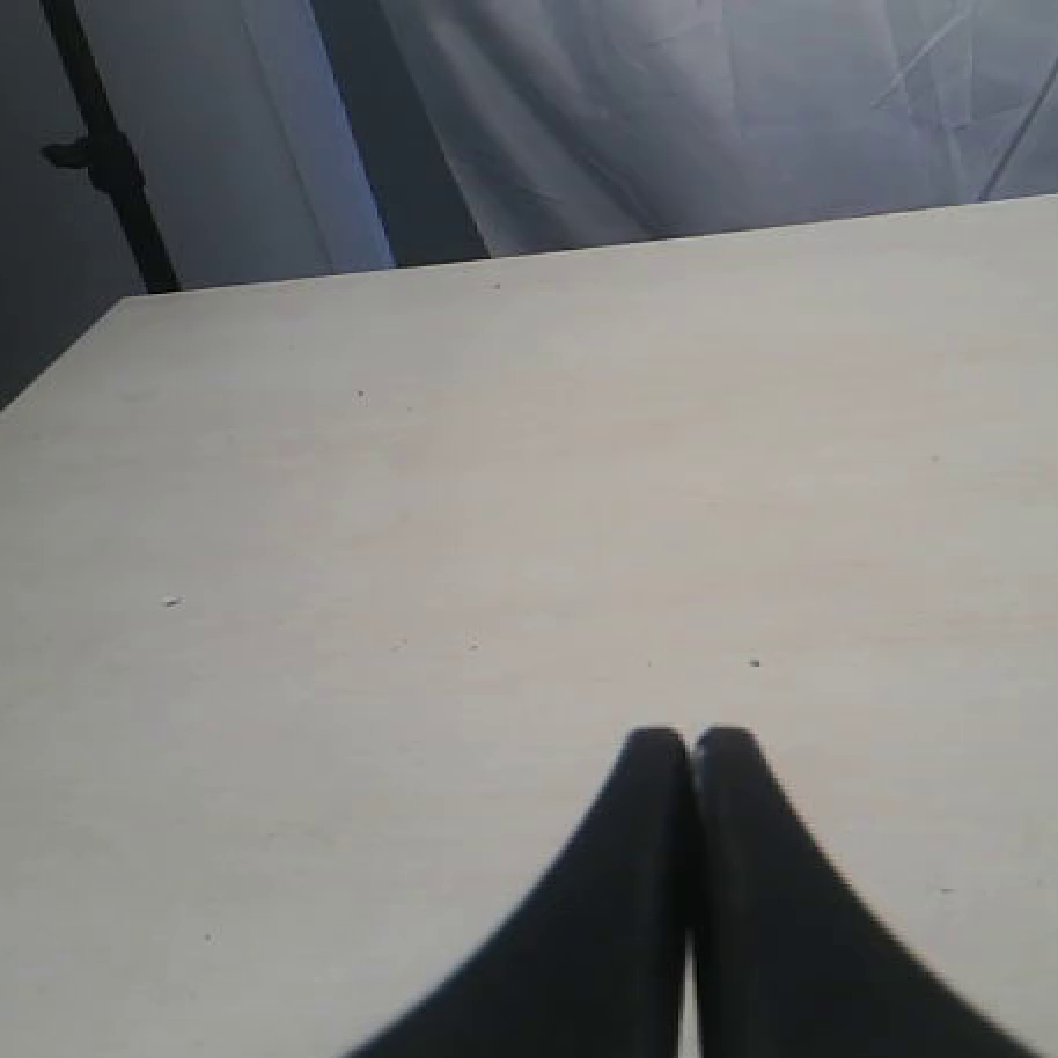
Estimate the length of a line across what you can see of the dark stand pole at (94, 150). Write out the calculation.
True size ≈ 5.5 cm
Edge pixels: (56, 166), (127, 137)
Size in the image = √((127 - 56)² + (166 - 137)²) = 77 px
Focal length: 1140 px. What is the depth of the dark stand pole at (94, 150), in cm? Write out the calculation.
Distance = focal length · true size / size in the image = 1140 · 5.5 / 77 = 81.4 cm
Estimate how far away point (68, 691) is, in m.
0.411
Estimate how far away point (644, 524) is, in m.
0.441
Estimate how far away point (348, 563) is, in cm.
45.0
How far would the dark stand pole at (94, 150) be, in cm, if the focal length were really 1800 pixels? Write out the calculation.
Distance = focal length · true size / size in the image = 1800 · 5.5 / 77 = 128.6 cm
